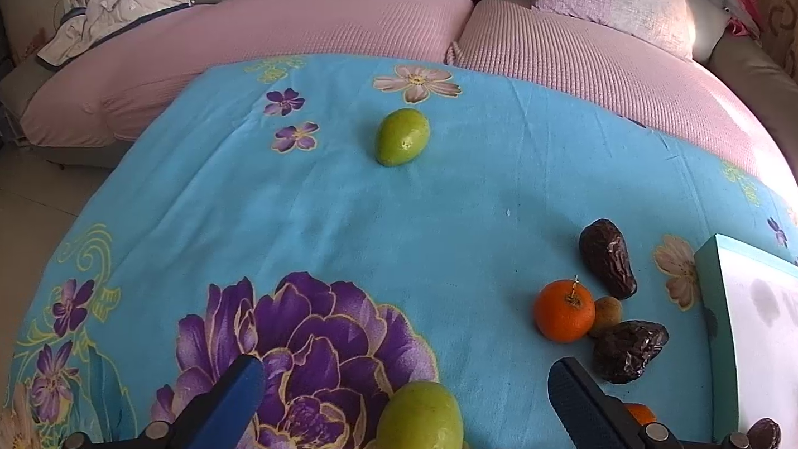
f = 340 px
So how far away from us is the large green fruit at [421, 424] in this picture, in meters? Estimated at 0.131 meters.
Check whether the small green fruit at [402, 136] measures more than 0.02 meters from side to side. yes
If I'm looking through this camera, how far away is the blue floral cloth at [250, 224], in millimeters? The camera is 217 millimeters from the blue floral cloth at [250, 224].
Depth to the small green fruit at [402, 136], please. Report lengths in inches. 9.5 inches, roughly.
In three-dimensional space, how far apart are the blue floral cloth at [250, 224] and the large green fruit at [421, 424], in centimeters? ~16.8 centimeters
